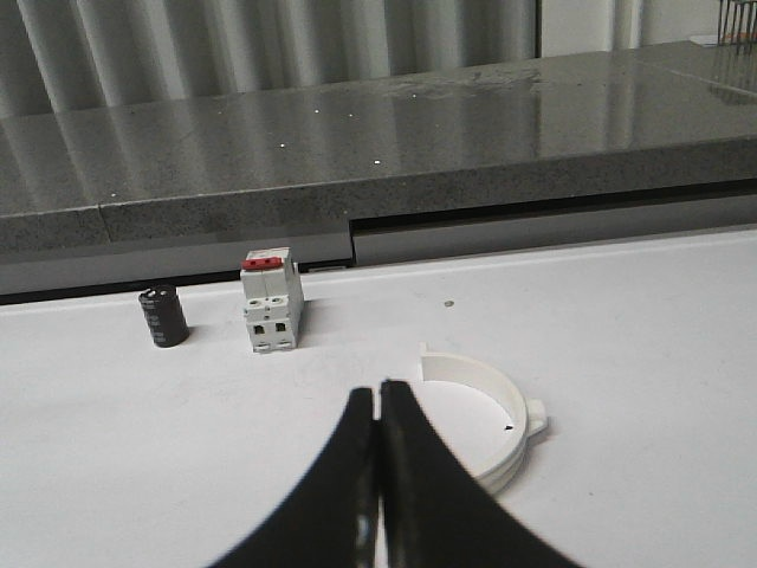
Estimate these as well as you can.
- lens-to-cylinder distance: 48.9 centimetres
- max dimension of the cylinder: 5.3 centimetres
